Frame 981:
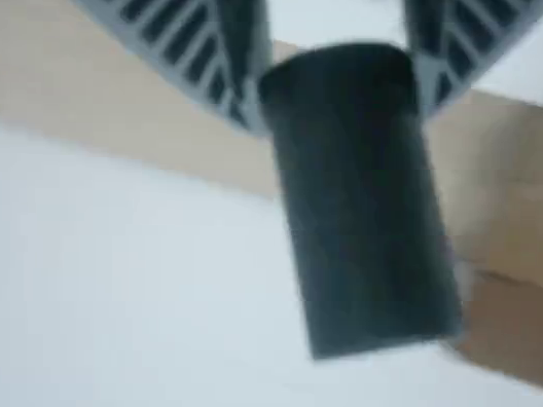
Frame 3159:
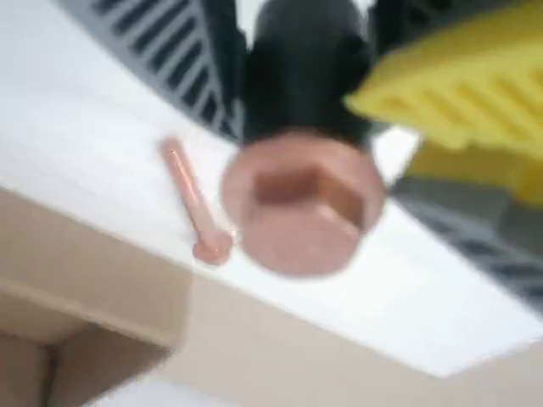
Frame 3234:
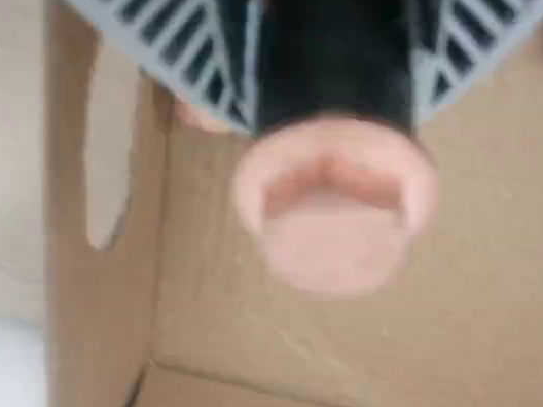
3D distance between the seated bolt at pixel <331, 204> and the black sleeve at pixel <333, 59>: 3.4 centimetres
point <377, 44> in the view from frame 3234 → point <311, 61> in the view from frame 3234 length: 1.6 centimetres
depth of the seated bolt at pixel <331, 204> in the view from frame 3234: 8.7 centimetres
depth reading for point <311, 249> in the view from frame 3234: 9.3 centimetres
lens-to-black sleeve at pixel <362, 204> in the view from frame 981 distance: 9.3 centimetres
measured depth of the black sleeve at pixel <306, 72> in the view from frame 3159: 8.5 centimetres
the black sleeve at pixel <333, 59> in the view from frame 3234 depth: 10.0 centimetres
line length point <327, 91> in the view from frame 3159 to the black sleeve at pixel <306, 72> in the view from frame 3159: 0.7 centimetres
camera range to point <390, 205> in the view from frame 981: 9.3 centimetres
